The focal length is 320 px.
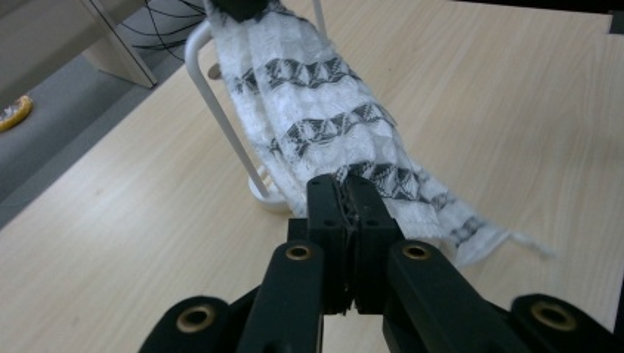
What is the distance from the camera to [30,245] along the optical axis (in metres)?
0.375

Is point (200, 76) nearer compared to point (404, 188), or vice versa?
point (404, 188)

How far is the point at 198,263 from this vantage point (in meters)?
0.317

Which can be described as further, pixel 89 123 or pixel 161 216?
pixel 89 123

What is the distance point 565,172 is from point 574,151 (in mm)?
28

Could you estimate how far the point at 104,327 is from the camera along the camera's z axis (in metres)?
0.299

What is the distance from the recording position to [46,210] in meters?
0.405

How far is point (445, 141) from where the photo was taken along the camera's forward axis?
0.341 metres

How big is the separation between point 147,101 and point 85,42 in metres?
1.176

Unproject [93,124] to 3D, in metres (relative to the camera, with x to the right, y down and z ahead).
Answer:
(-1.076, -0.256, 1.562)

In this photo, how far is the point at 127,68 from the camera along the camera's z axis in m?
1.567

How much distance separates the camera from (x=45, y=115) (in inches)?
66.93

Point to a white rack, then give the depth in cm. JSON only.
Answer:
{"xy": [221, 117], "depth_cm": 22.4}

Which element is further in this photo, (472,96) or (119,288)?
(472,96)

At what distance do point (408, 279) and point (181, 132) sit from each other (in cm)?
43.2

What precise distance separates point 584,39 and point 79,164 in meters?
0.673

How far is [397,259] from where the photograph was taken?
6.9 cm

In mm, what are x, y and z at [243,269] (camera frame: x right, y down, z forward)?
(-65, 89, 305)
